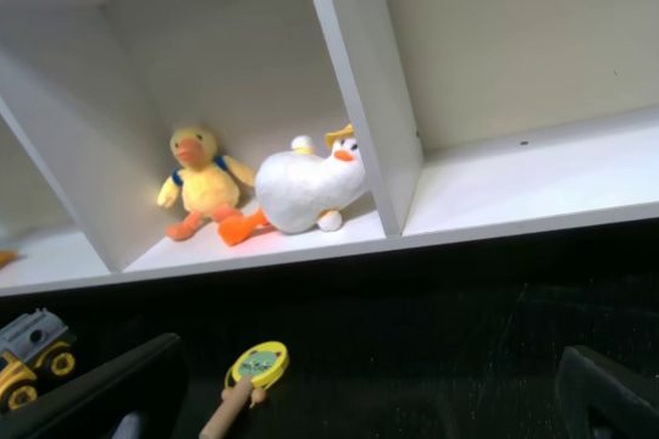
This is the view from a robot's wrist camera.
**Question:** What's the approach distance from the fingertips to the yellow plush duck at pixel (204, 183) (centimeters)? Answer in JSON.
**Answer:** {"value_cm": 34.9}

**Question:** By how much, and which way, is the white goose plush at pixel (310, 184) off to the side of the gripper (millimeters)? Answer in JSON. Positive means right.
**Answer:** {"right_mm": -63}

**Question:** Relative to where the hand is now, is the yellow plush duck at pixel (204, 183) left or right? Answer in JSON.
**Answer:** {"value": "left"}

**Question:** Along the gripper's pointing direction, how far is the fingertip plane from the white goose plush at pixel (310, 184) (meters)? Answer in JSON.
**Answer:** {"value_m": 0.250}

